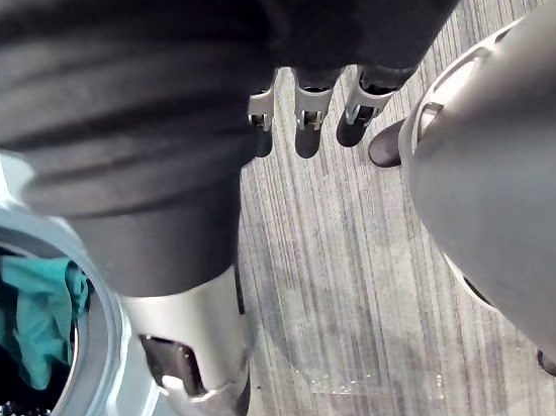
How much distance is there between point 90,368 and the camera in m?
0.385

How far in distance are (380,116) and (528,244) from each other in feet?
1.515

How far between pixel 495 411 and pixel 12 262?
742mm

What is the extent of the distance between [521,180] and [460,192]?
0.033 m

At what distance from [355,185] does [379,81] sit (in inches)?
17.46

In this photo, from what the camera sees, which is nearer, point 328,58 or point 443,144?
point 328,58

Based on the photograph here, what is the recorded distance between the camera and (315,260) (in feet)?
1.909

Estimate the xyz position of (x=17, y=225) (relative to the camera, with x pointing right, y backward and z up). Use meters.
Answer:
(-0.277, -0.312, -0.019)

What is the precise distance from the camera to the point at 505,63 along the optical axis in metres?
0.093

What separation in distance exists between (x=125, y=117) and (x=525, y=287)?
103mm

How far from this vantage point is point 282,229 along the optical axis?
596mm

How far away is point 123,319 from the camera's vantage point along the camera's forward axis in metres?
0.406

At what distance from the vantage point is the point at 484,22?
489 millimetres

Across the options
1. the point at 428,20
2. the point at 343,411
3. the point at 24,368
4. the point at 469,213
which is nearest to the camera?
the point at 428,20

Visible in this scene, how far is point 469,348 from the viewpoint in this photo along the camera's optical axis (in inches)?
20.10

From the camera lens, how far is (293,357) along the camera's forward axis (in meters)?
0.609

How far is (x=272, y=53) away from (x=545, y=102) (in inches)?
2.61

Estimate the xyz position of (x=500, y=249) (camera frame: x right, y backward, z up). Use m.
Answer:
(0.084, -0.120, -0.016)

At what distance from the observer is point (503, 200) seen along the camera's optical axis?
118 millimetres

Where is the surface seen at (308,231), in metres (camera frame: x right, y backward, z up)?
(0.057, -0.581, -0.045)

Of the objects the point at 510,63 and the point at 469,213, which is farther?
the point at 469,213

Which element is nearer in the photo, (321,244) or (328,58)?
(328,58)

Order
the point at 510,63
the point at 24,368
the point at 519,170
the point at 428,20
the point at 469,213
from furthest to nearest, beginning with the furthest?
the point at 24,368 → the point at 469,213 → the point at 519,170 → the point at 510,63 → the point at 428,20
